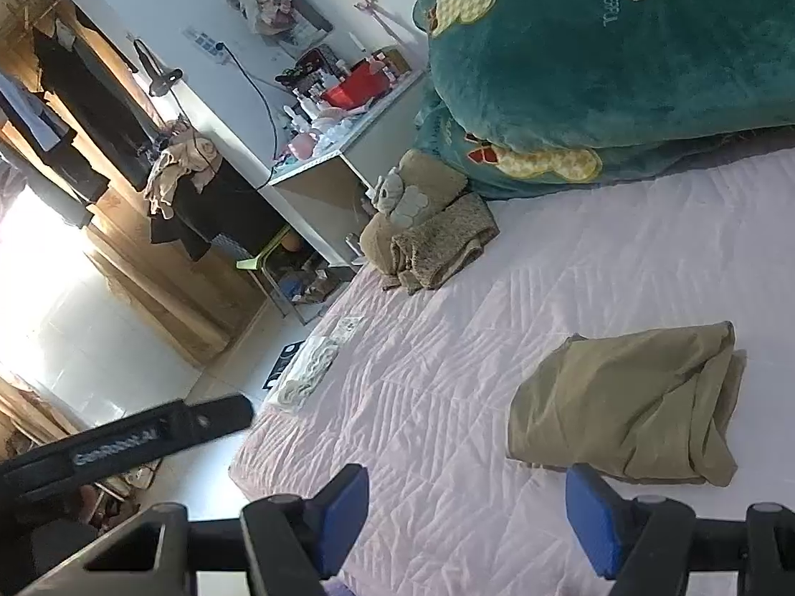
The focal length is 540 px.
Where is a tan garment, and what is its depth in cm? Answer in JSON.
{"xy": [639, 405], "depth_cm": 50.5}
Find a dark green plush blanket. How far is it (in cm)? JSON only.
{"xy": [635, 30], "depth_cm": 69.0}
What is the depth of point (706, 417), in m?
0.461
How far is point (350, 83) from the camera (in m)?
1.728
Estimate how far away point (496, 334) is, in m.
0.822
